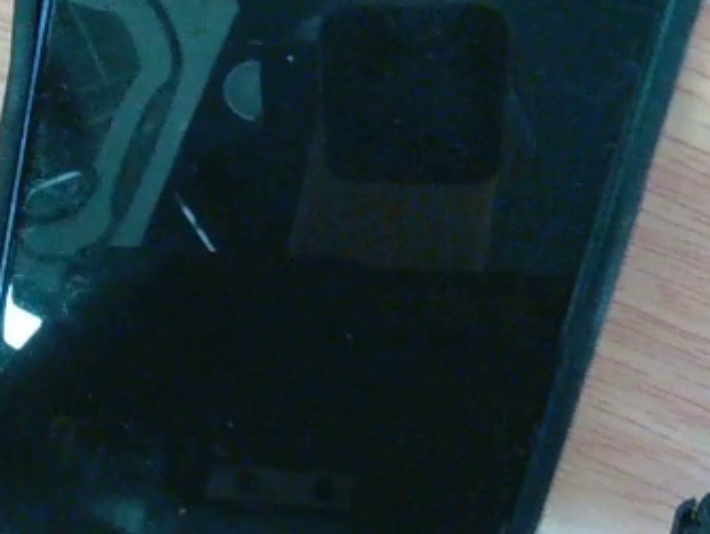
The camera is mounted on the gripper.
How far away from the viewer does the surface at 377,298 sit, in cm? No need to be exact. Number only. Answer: 10
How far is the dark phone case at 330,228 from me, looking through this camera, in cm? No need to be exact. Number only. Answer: 10
